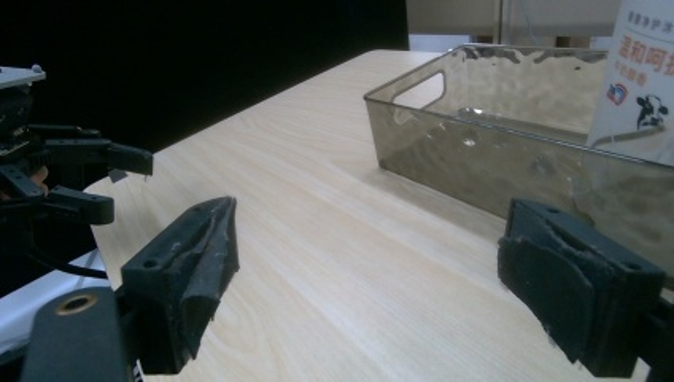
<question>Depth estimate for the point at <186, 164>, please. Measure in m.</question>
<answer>0.479</answer>
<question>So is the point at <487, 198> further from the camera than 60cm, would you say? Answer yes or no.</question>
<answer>No.</answer>
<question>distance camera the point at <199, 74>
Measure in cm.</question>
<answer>120.4</answer>
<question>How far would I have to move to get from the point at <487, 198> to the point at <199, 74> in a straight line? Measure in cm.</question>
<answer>118.9</answer>
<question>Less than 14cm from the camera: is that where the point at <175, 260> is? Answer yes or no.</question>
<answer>Yes.</answer>
